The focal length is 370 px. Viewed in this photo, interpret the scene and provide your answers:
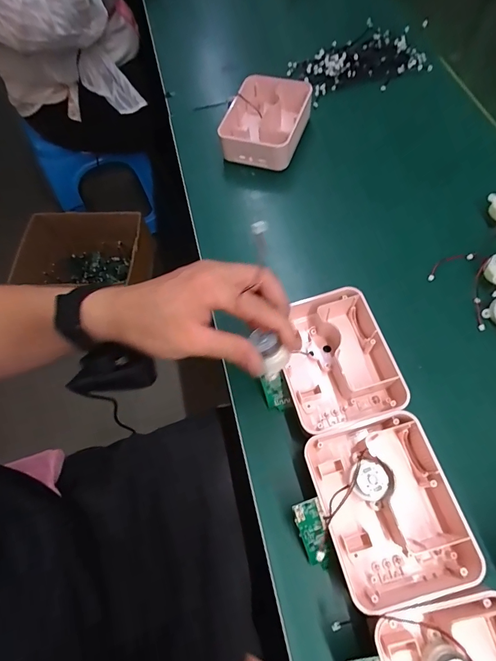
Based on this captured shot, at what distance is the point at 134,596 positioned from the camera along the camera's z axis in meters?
0.37

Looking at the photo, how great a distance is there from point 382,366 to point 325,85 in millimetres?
448

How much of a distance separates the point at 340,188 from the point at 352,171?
1.15 inches

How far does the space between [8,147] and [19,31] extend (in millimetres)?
762

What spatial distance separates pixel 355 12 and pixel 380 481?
0.89 metres

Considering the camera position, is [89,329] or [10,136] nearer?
[89,329]

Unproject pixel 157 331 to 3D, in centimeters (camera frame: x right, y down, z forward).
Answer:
(-6.7, 0.1, 27.1)

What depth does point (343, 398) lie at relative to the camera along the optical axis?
0.35 meters

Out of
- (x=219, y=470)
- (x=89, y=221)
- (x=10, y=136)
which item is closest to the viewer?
(x=219, y=470)

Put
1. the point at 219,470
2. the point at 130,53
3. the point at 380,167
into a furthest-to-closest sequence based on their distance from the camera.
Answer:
the point at 130,53 → the point at 380,167 → the point at 219,470

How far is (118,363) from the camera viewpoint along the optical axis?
1.027 feet

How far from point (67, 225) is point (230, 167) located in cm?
70.8

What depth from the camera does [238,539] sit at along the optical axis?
404 mm

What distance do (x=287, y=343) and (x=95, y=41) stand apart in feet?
2.61

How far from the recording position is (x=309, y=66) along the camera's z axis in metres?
0.57

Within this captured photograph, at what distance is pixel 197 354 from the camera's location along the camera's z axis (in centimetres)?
27.9

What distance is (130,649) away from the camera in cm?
35.3

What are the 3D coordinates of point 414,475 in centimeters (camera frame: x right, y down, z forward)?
(14.5, 12.6, 31.8)

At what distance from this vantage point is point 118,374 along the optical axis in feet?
1.03

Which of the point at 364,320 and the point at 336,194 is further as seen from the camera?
the point at 336,194

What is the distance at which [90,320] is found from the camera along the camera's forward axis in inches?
11.01

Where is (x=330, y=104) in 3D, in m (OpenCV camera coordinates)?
(0.126, -0.344, 0.555)

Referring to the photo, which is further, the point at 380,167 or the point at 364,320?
the point at 380,167
